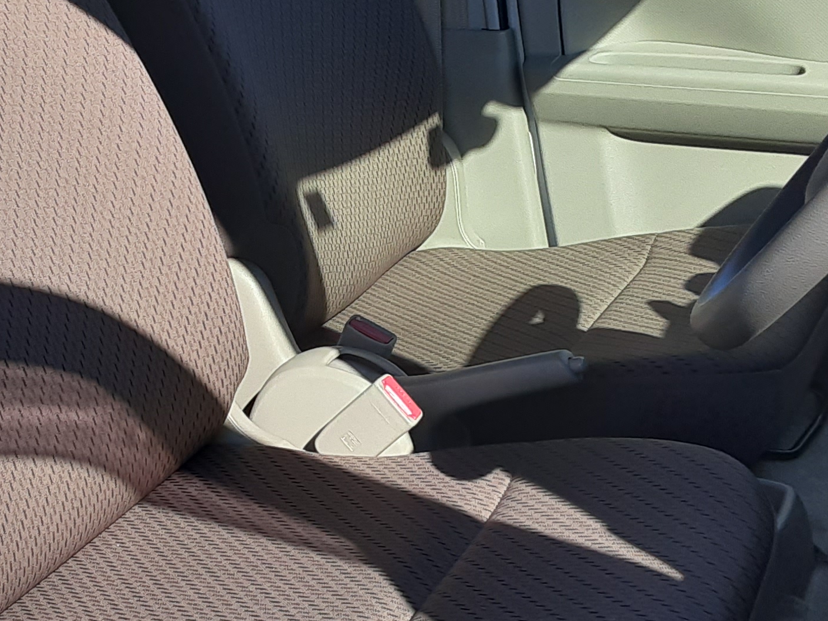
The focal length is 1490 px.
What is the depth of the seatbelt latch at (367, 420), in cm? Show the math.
Edges: (317, 453), (398, 382)
Physical size ≈ 9.5 cm
Size in pixels = √((398 - 317)² + (453 - 382)²) = 108 px
Depth = focal length · physical size / size in pixels = 1490 · 9.5 / 108 = 131.1 cm
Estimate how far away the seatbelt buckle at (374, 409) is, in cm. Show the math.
Edges: (318, 453), (399, 382)
Physical size ≈ 9.5 cm
Size in pixels = √((399 - 318)² + (453 - 382)²) = 108 px
Depth = focal length · physical size / size in pixels = 1490 · 9.5 / 108 = 131.1 cm
